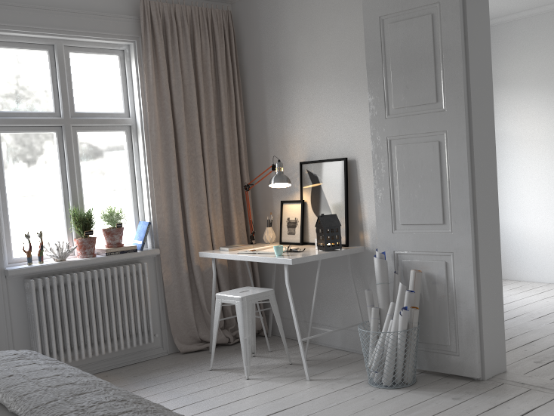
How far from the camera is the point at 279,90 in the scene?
17.0 feet

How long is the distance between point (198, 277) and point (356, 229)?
1.30 m

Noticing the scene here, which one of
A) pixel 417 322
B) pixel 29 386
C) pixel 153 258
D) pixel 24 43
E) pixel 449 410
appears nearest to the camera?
pixel 29 386

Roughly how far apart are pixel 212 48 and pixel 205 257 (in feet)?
5.45

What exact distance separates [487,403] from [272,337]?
7.27ft

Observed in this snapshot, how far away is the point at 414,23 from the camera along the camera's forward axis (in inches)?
156

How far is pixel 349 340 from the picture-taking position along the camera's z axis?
4.79m

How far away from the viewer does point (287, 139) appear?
5.14 m

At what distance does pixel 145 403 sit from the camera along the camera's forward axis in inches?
87.7

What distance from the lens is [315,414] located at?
3.57 m

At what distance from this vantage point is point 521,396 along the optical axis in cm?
356

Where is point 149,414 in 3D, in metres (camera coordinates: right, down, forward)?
(-0.39, 0.64, 2.07)

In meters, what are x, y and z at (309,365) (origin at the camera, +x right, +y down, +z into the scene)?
(0.22, 1.07, 4.53)

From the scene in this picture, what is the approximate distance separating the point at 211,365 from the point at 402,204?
171 centimetres

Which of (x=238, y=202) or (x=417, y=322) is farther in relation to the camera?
(x=238, y=202)

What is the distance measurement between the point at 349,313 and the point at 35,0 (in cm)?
302

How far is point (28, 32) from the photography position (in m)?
4.56

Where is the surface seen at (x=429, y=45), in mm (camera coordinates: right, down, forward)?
(892, -951, 3914)

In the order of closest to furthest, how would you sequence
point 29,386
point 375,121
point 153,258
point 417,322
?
point 29,386 < point 417,322 < point 375,121 < point 153,258

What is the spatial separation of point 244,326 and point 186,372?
60 cm

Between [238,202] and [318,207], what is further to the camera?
[238,202]

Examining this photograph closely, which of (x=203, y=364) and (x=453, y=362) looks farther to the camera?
(x=203, y=364)

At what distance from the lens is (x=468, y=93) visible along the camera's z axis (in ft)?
12.6
